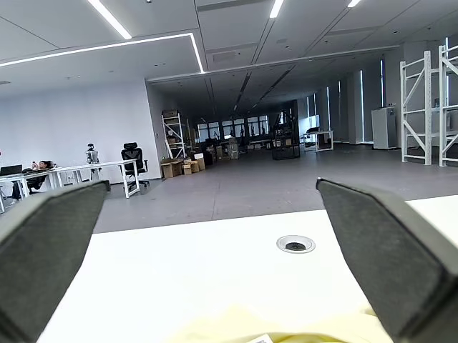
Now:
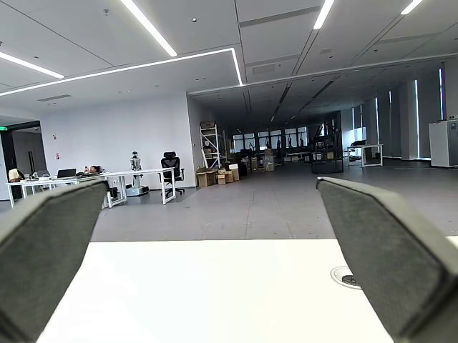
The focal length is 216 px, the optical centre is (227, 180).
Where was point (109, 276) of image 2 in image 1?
hidden
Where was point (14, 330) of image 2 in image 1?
on the gripper
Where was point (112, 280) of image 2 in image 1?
hidden
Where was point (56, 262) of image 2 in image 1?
on the gripper
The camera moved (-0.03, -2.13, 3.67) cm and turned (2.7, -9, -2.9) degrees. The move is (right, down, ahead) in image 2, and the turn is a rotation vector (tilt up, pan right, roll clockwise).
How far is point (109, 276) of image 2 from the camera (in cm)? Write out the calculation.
Match in image 1: hidden, so can't triangulate
Estimated depth ≈ 42.1 cm
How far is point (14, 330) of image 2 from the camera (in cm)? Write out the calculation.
Match in image 1: it moves with the camera, so can't triangulate
Estimated depth ≈ 5.0 cm
